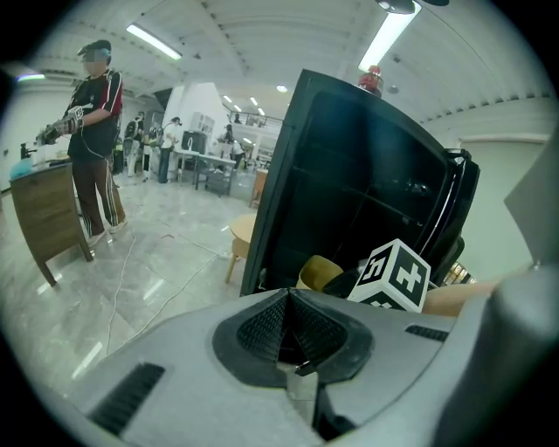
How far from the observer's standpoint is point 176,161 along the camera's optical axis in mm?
2543

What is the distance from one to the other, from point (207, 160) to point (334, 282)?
3.06 meters

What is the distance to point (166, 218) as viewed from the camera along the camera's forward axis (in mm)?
1353

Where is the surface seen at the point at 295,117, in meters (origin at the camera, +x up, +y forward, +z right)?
(0.164, 0.173, 0.020)

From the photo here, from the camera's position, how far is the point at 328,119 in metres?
0.22

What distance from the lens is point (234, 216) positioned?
199.9cm

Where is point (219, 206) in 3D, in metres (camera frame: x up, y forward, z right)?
(0.290, 2.167, -1.098)

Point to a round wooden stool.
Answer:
[241,233]

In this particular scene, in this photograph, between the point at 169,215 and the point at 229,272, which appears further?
the point at 169,215

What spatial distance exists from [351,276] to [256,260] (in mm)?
194

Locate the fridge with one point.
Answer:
(349, 183)

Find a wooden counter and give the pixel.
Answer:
[44,209]

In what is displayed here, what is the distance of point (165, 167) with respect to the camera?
2207mm

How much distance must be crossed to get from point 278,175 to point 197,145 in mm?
3670

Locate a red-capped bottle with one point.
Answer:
(371, 80)

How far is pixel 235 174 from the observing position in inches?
115.53

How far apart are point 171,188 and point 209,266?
7.781ft

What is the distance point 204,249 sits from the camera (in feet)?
3.82

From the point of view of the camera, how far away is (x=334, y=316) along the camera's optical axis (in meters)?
0.06

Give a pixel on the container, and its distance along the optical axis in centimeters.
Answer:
[319, 271], 41.0 centimeters

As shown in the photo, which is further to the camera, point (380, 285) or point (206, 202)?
point (206, 202)

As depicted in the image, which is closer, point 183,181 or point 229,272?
point 229,272
